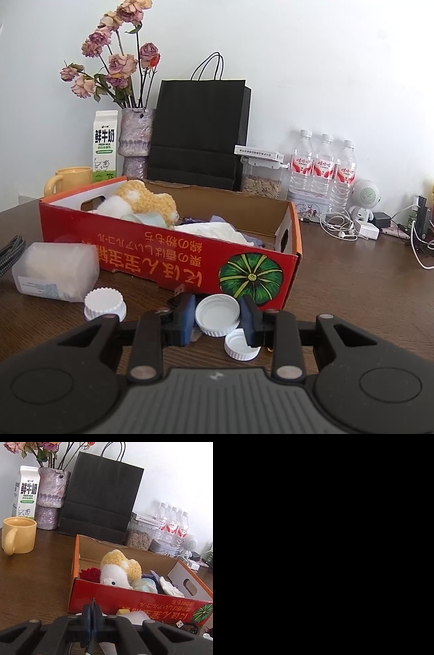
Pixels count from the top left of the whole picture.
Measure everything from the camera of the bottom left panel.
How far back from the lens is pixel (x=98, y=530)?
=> 67.3 cm
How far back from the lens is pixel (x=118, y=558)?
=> 36.2 cm
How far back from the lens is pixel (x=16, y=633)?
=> 7.4 cm
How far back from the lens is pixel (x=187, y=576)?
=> 46.7 cm
